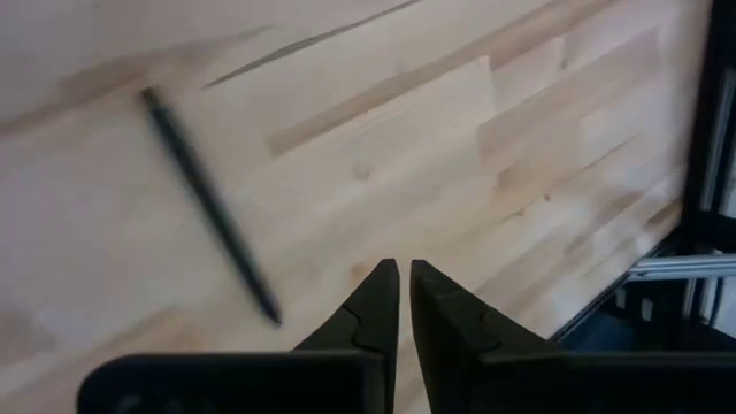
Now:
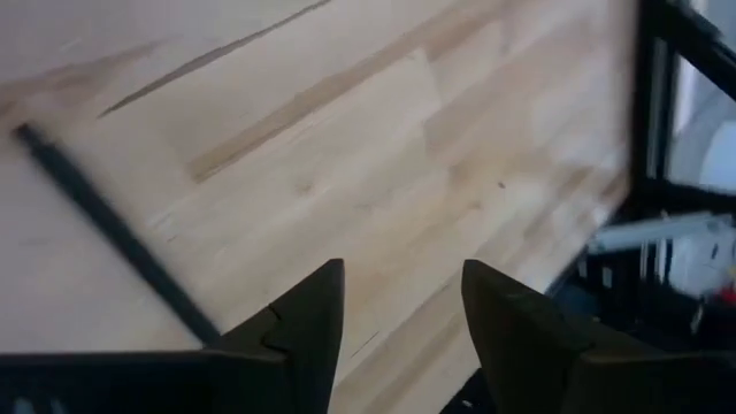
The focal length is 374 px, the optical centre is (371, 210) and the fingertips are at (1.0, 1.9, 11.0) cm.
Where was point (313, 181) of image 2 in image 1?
[372, 169]
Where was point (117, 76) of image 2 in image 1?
[223, 54]
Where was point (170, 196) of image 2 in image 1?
[251, 165]
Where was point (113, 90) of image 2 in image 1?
[218, 66]
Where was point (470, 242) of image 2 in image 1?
[510, 249]
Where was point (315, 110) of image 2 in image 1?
[385, 103]
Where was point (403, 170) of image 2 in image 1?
[453, 170]
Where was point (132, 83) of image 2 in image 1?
[234, 61]
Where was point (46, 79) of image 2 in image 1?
[168, 53]
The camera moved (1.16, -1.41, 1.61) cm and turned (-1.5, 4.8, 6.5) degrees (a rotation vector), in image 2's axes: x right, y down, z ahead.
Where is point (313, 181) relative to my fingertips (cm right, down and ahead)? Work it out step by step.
Same point in image 1: (372, 169)
Lens distortion: small
Corrected for the turn = (372, 169) rotated by (1.5, -4.8, -6.5) degrees = (335, 161)
Disparity in x = 335 - 313 = 22 px
Pixels from centre = 335 - 371 = -36 px
Depth = (focal length · move right - pixels from centre · move ahead) / disparity = (374 · 1.16 - (-36) · 1.61) / 22 = (433.84 - (-57.96)) / 22 = 491.8 / 22 = 22.4 cm
Right of the camera = (x - centre x) · depth / focal length = (313 - 371) · 22.4 / 374 = -3.5 cm
Down from the camera = (y - centre y) · depth / focal length = (181 - 210) · 22.4 / 374 = -1.7 cm
From the fingertips = (right, down, depth) - fingertips = (-3.5, -1.7, 22.4) - (1.0, 1.9, 11.0) = (-4.5, -3.6, 11.4) cm
Between the fingers? no
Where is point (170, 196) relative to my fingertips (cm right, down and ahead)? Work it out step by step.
Same point in image 1: (251, 165)
Lens distortion: small
Corrected for the turn = (251, 165) rotated by (1.5, -4.8, -6.5) degrees = (210, 170)
Disparity in x = 210 - 170 = 40 px
Pixels from centre = 210 - 371 = -161 px
Depth = (focal length · move right - pixels from centre · move ahead) / disparity = (374 · 1.16 - (-161) · 1.61) / 40 = (433.84 - (-259.21)) / 40 = 693.05 / 40 = 17.3 cm
Right of the camera = (x - centre x) · depth / focal length = (170 - 371) · 17.3 / 374 = -9.3 cm
Down from the camera = (y - centre y) · depth / focal length = (196 - 210) · 17.3 / 374 = -0.6 cm
From the fingertips = (right, down, depth) - fingertips = (-9.3, -0.6, 17.3) - (1.0, 1.9, 11.0) = (-10.3, -2.5, 6.3) cm
Between the fingers? no
